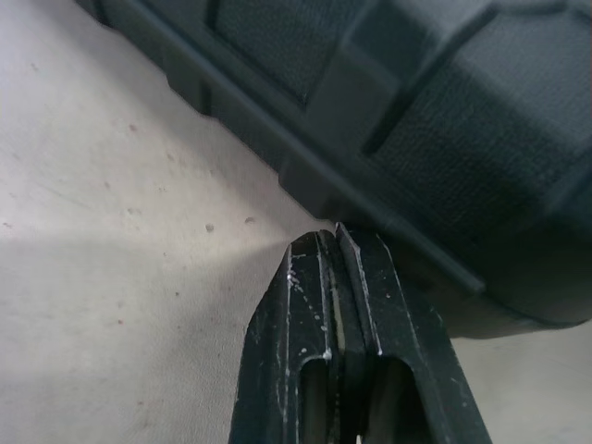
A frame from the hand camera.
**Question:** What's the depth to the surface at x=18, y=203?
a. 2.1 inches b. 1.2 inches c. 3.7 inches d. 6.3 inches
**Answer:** c. 3.7 inches

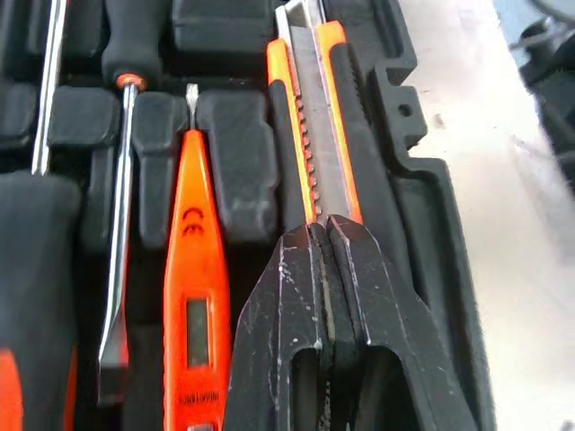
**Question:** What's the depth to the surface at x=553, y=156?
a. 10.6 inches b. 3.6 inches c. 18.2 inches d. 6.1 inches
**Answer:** d. 6.1 inches

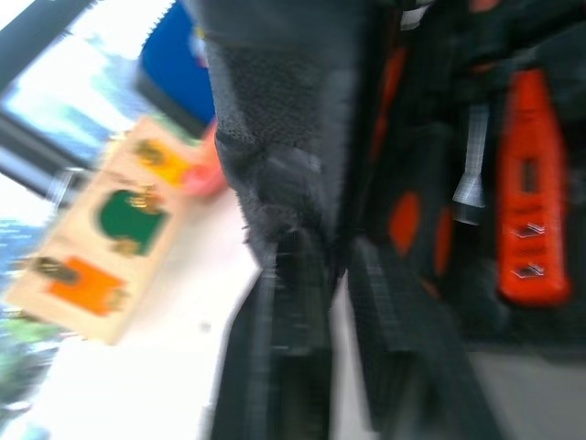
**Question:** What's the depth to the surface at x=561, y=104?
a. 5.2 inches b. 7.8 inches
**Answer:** a. 5.2 inches

